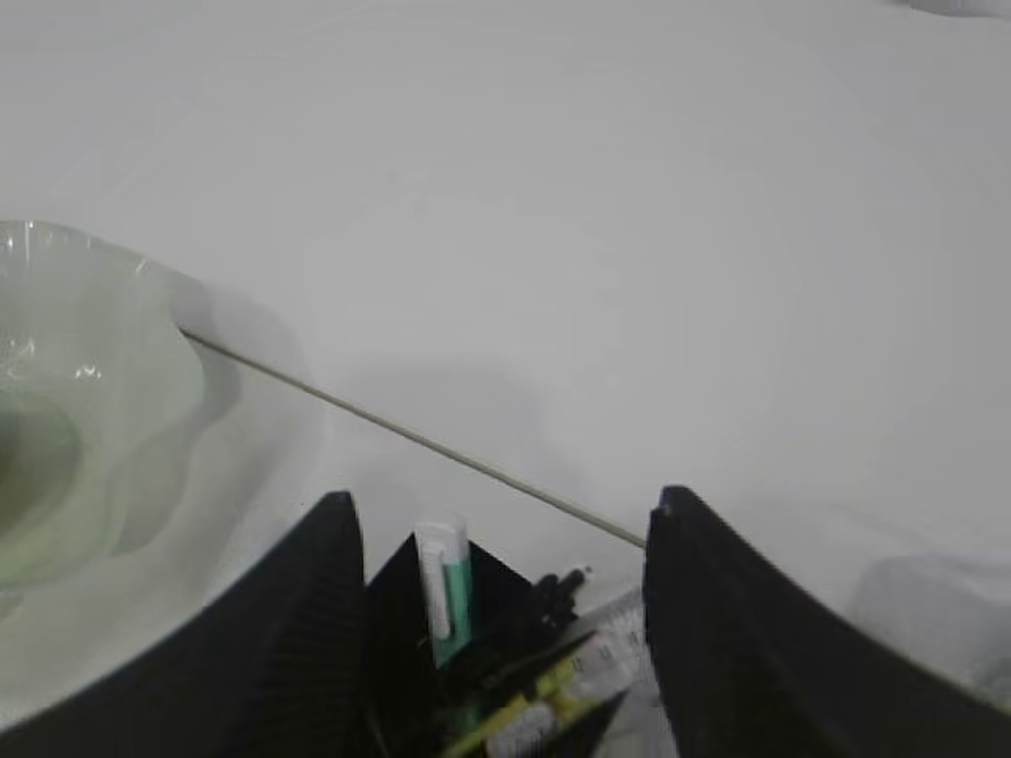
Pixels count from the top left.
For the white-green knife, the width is 13 mm.
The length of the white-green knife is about 39 mm.
